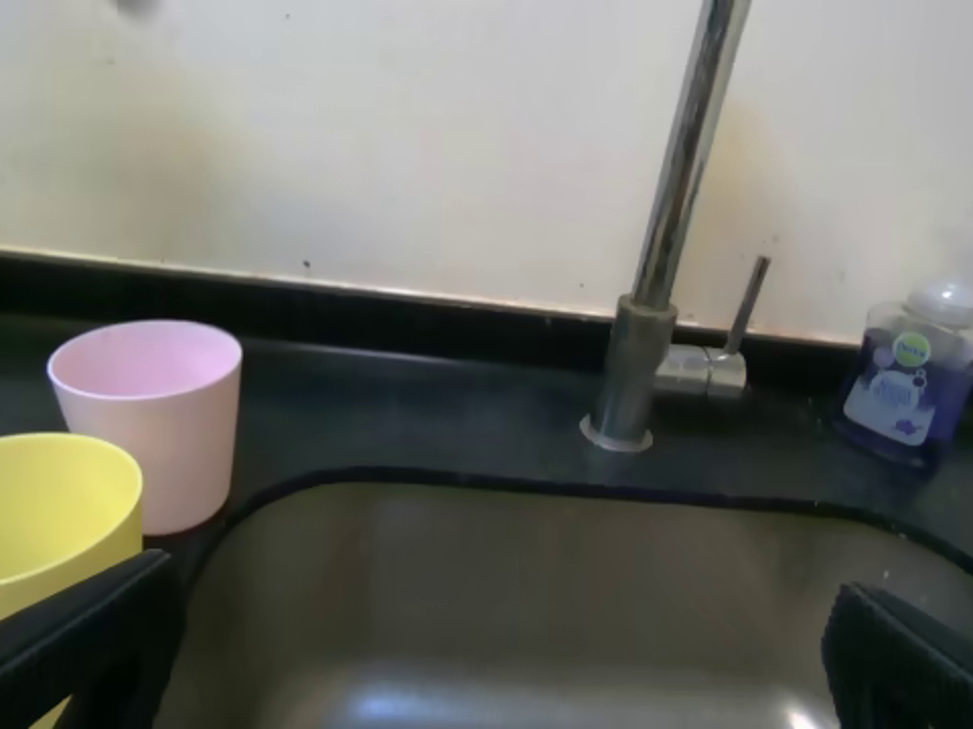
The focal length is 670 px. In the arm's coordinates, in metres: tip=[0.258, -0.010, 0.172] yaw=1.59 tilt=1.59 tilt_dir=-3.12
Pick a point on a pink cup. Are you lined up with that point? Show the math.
Pink cup: pixel (144, 375)
Going straight down, the gripper lands: below the picture
Gap right in the picture ≈ -0.169 m
Gap up in the picture ≈ 0.206 m
Picture right, in the arm's axes = (cos(yaw), sin(yaw)) = (cos(1.59), sin(1.59)) = (-0.019, 1.000)
Picture up, in the arm's axes = (-sin(yaw), cos(yaw)) = (-1.000, -0.019)
Move = gap right · picture right + gap up · picture up = -0.169 · (-0.019, 1.000) + 0.206 · (-1.000, -0.019) = (-0.203, -0.173) m
Goal = tip + move = (0.258, -0.010) + (-0.203, -0.173) = (0.055, -0.183) m
Distance to move = √((-0.203)² + (-0.173)²) = 0.267 m
Lined up (within 0.02 m)? 0.267 ≥ 0.02, so no
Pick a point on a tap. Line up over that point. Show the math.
Tap: pixel (643, 357)
Going straight down, the gripper lands: below the picture
Gap right in the picture ≈ 0.084 m
Gap up in the picture ≈ 0.281 m
Picture right, in the arm's axes = (cos(yaw), sin(yaw)) = (cos(1.59), sin(1.59)) = (-0.019, 1.000)
Picture up, in the arm's axes = (-sin(yaw), cos(yaw)) = (-1.000, -0.019)
Move = gap right · picture right + gap up · picture up = 0.084 · (-0.019, 1.000) + 0.281 · (-1.000, -0.019) = (-0.283, 0.079) m
Goal = tip + move = (0.258, -0.010) + (-0.283, 0.079) = (-0.025, 0.069) m
Distance to move = √((-0.283)² + 0.079²) = 0.294 m
Lined up before the move (within 0.02 m)? 0.294 ≥ 0.02, so no
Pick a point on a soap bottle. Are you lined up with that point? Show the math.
Soap bottle: pixel (927, 353)
Going straight down, the gripper lands: below the picture
Gap right in the picture ≈ 0.273 m
Gap up in the picture ≈ 0.315 m
Picture right, in the arm's axes = (cos(yaw), sin(yaw)) = (cos(1.59), sin(1.59)) = (-0.019, 1.000)
Picture up, in the arm's axes = (-sin(yaw), cos(yaw)) = (-1.000, -0.019)
Move = gap right · picture right + gap up · picture up = 0.273 · (-0.019, 1.000) + 0.315 · (-1.000, -0.019) = (-0.320, 0.267) m
Goal = tip + move = (0.258, -0.010) + (-0.320, 0.267) = (-0.062, 0.257) m
Distance to move = √((-0.320)² + 0.267²) = 0.417 m
Lined up (within 0.02 m)? 0.417 ≥ 0.02, so no
